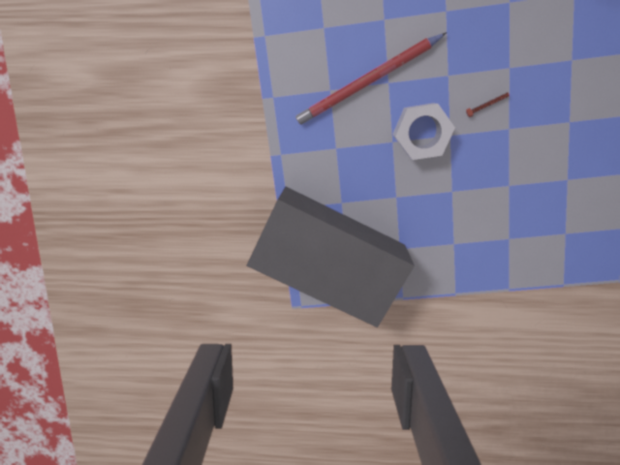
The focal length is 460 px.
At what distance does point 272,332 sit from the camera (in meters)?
0.429

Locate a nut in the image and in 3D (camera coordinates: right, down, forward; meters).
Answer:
(440, 135), at (0.099, -0.074, 0.351)

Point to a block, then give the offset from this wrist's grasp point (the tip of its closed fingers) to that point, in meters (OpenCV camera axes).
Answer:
(331, 257), offset (0.016, -0.019, 0.217)

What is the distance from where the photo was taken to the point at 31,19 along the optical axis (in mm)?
363

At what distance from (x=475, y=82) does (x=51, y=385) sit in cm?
152.2

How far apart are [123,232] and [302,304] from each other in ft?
0.563

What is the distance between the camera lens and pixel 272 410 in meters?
0.453

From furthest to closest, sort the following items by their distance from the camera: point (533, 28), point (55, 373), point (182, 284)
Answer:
point (55, 373) > point (182, 284) > point (533, 28)

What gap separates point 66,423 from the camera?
4.781 ft

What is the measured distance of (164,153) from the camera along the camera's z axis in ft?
1.270

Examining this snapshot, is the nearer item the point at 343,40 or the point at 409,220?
the point at 343,40

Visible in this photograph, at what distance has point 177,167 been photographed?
39.0 centimetres

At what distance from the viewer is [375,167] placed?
0.378m

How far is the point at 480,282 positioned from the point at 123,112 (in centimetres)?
33.3

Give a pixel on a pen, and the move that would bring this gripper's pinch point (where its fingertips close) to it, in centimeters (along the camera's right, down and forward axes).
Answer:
[368, 78], offset (4.4, -15.4, 22.0)

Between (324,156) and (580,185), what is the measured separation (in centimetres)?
20.8

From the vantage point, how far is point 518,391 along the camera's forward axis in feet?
1.414

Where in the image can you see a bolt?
(485, 105)

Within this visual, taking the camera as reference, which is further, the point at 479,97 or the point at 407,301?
the point at 407,301

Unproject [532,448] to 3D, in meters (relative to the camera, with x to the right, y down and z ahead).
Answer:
(0.215, 0.209, 0.448)

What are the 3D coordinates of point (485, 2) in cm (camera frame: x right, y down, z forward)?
(12.9, -16.9, 33.9)
